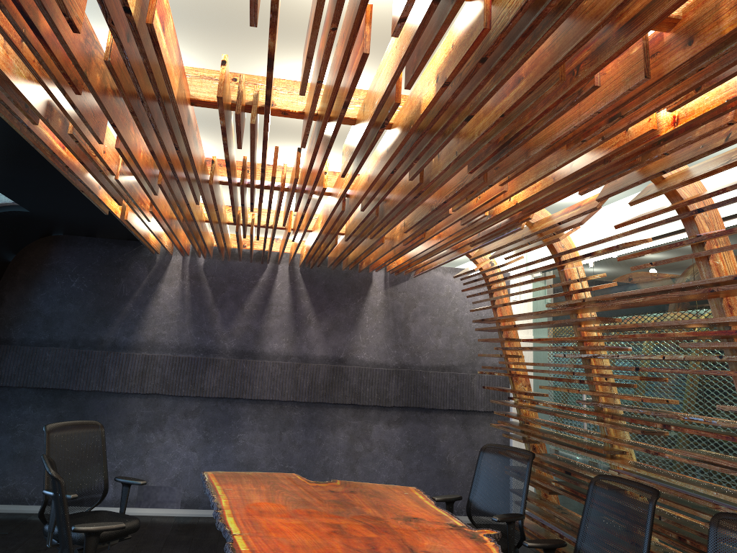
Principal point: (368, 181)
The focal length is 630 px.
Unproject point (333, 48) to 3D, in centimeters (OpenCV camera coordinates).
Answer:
(-20, -77, 366)

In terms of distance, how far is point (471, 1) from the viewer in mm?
2225

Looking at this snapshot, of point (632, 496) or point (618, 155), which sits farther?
point (632, 496)

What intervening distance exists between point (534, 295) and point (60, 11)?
7.30 m

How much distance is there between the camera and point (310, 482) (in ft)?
17.4

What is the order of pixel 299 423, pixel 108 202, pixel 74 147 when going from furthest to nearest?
1. pixel 299 423
2. pixel 108 202
3. pixel 74 147

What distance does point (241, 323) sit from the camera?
7786 millimetres

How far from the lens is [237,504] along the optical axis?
4.39 m

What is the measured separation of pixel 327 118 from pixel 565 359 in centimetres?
563

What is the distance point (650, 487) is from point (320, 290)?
16.1 feet

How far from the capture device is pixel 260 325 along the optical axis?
7821 millimetres

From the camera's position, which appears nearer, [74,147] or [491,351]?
[74,147]

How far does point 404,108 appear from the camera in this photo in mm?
3192

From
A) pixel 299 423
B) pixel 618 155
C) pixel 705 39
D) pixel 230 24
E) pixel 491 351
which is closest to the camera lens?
pixel 705 39

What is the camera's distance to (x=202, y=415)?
7.45 metres

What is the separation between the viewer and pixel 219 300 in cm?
781

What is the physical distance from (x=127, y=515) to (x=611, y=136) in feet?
14.7

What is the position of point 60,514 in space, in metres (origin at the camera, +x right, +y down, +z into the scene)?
(-1.56, 1.68, 3.18)

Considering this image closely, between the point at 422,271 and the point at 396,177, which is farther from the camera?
the point at 422,271

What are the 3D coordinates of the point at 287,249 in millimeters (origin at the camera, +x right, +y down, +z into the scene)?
(-1042, 871, 8121)

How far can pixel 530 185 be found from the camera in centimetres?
381

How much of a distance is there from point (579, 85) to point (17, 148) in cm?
357

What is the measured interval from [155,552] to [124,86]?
500 cm
